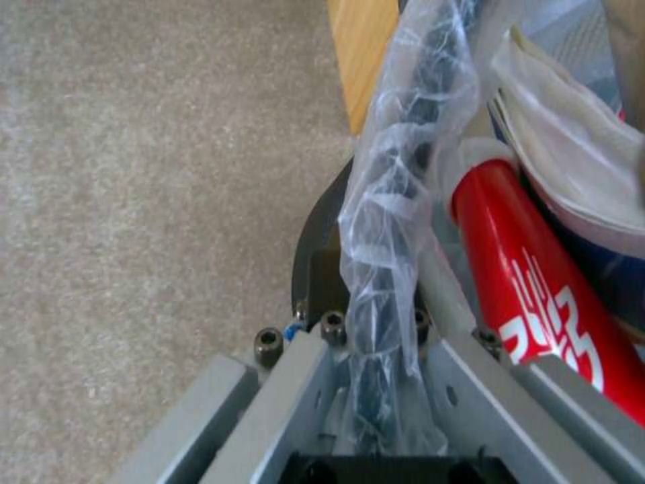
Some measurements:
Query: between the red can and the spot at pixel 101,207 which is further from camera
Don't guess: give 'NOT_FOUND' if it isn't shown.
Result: The spot at pixel 101,207.
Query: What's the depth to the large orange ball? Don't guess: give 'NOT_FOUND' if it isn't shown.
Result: NOT_FOUND
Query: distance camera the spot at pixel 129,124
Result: 401 mm.
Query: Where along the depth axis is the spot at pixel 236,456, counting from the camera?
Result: 63 mm.
